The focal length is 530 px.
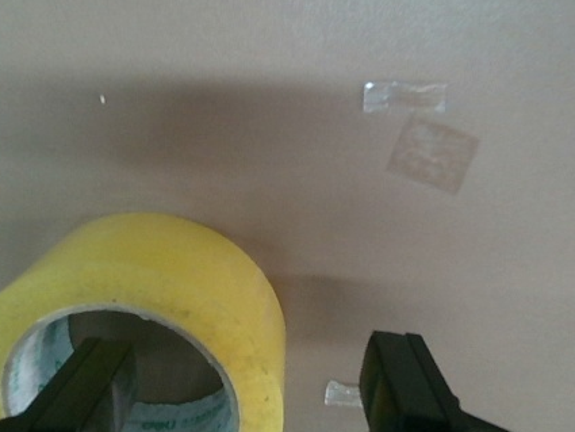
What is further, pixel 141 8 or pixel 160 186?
pixel 160 186

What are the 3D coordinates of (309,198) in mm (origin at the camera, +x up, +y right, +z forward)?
(7, 8, 207)

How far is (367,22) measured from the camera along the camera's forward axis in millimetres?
185

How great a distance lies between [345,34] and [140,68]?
0.077 metres

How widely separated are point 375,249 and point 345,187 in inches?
1.14

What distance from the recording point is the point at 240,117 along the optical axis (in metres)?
0.196

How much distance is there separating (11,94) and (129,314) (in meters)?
0.100

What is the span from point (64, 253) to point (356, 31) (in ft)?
0.417

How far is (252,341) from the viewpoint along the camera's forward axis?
6.63 inches

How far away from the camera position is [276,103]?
195 mm

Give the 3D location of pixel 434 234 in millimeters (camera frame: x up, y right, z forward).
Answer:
(-7, 59, 211)

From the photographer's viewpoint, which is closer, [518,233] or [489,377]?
[518,233]

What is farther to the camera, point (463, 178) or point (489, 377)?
point (489, 377)

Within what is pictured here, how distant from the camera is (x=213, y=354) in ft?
0.547

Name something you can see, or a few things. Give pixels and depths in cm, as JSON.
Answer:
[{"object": "tape", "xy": [154, 287], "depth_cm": 16.0}]

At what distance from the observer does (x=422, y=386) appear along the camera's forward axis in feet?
0.441

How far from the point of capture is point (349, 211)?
0.208 metres

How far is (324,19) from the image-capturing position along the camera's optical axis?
0.606ft
